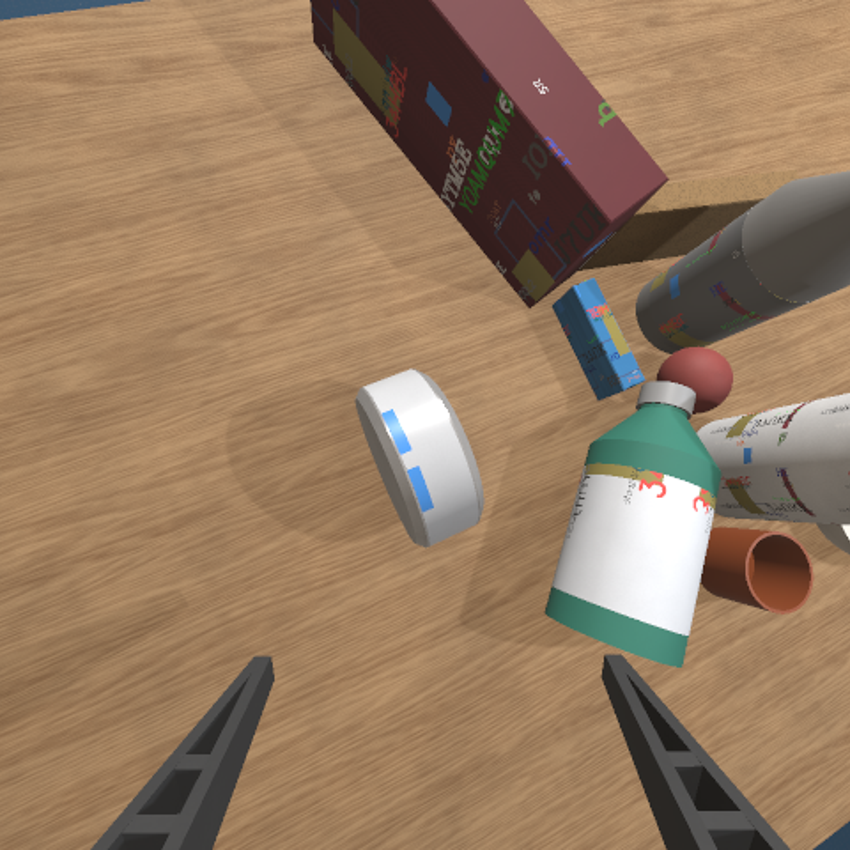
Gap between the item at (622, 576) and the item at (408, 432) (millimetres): 56
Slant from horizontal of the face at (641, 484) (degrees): 36
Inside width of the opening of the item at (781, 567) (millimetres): 42
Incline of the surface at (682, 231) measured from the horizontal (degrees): 90
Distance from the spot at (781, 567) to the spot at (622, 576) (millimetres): 141
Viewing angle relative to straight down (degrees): 12
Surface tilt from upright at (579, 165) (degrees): 89
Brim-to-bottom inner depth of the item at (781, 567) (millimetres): 38
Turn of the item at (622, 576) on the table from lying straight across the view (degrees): 71
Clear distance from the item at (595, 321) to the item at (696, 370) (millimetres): 19
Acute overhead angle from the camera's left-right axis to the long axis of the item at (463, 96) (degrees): 50
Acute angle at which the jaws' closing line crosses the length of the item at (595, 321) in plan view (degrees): 65
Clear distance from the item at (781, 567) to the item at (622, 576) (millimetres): 32
